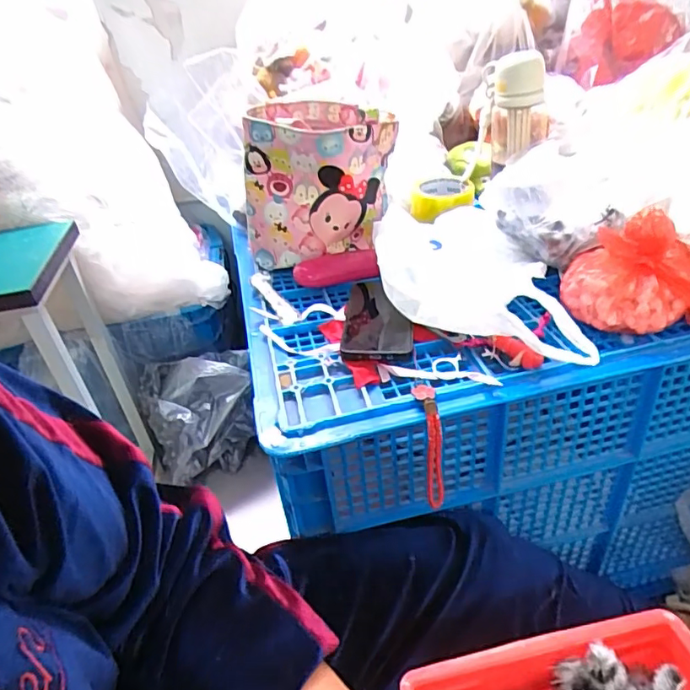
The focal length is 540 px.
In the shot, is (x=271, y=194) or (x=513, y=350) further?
(x=271, y=194)

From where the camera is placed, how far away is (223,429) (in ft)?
3.451

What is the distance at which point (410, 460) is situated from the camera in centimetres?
56.3

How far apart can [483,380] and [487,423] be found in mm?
46

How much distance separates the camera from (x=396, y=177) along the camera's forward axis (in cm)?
87.9

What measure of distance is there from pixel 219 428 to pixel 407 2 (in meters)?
0.836

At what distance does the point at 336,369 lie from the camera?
576mm

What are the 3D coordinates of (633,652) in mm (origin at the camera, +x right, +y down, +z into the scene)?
(247, 264, 459)

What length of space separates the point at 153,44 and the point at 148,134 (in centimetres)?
47.5

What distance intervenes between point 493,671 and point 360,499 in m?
0.204

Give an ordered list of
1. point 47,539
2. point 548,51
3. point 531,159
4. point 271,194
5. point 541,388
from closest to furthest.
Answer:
point 47,539, point 541,388, point 531,159, point 271,194, point 548,51

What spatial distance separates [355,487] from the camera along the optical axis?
567 mm

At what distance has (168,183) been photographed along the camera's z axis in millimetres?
1160

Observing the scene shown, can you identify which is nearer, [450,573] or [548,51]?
[450,573]

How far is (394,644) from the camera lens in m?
0.523

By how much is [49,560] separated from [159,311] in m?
0.806

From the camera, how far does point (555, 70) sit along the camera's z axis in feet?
3.353

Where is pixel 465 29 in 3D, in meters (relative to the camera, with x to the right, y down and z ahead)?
(0.225, -0.589, 1.000)

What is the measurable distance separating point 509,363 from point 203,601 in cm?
36.3

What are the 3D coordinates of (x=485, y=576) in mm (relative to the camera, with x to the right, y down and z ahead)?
(147, 242, 559)

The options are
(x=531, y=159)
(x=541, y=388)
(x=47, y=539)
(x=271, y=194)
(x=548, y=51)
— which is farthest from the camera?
(x=548, y=51)

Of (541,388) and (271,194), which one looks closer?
(541,388)

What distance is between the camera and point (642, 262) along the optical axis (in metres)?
0.557
